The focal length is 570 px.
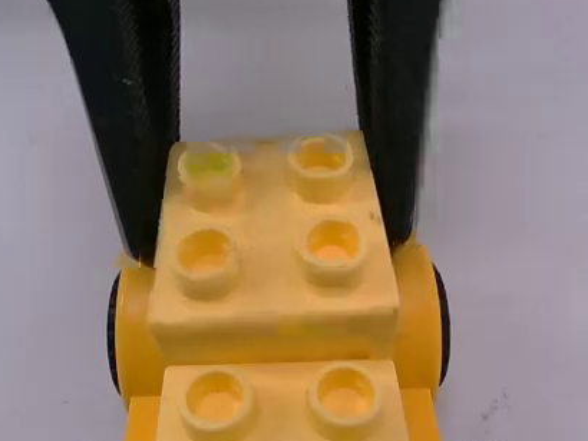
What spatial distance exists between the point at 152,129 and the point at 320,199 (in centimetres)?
2.8

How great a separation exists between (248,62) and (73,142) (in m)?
0.074

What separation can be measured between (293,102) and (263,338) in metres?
0.135

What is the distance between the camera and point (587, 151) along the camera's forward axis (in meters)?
0.177

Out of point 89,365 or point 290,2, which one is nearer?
point 89,365

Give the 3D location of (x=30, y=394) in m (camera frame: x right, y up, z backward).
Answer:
(-0.056, -0.037, -0.115)

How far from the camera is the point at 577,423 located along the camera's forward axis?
0.361ft

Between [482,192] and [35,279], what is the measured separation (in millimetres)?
123

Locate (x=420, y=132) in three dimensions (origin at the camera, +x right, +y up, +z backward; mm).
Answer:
(19, 13, -85)

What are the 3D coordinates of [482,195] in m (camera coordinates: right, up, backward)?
(0.053, 0.007, -0.161)

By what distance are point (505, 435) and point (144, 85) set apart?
9.2 centimetres

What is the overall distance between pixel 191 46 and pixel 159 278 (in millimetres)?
172

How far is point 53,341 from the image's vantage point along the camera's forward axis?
125 mm

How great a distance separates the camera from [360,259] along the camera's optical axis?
7.4 centimetres

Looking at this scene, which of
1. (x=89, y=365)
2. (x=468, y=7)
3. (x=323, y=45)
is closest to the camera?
(x=89, y=365)

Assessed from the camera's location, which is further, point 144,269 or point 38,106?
point 38,106

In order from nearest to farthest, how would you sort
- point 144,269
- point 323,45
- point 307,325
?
point 307,325, point 144,269, point 323,45

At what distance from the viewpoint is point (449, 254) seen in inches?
5.69

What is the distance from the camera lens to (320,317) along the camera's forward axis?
74mm

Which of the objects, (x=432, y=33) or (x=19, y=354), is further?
(x=19, y=354)

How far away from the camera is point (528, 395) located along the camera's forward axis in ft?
0.376

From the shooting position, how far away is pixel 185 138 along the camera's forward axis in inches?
7.20

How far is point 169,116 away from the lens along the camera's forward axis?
106mm
